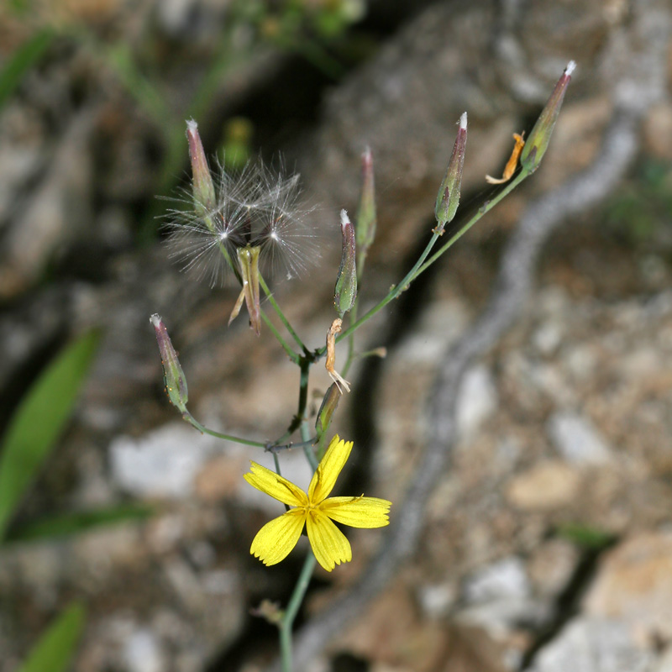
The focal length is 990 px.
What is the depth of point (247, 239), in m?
0.103
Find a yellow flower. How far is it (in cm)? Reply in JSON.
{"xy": [314, 512], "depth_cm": 10.0}
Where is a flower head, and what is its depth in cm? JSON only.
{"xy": [239, 218], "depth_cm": 10.6}
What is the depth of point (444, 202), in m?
0.101
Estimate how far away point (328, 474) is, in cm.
9.9
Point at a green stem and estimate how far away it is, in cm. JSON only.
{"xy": [431, 260], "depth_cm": 10.3}
